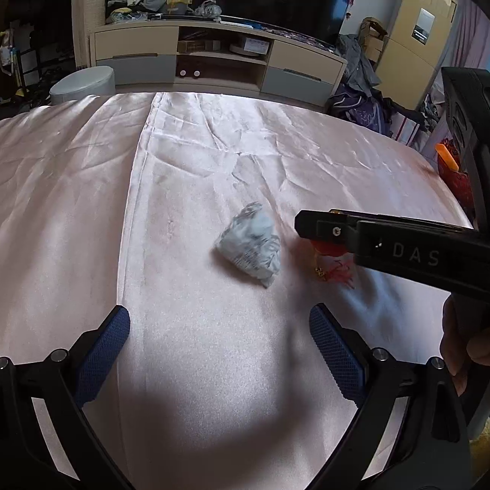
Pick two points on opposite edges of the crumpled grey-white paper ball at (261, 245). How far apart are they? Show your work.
Real size ≈ 3.9 cm
Opposite edges: (230, 221), (280, 259)
Apparent size = √((280 - 230)² + (259 - 221)²) = 63 px
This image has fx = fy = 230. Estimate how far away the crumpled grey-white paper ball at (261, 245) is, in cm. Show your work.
Depth = focal length × real size / apparent size = 230 × 3.9 / 63 = 14.2 cm
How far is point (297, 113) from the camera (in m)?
0.318
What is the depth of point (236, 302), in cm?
13.9
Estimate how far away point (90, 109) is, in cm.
24.1
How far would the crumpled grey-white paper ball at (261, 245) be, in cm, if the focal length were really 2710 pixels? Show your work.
Depth = focal length × real size / apparent size = 2710 × 3.9 / 63 = 167.8 cm
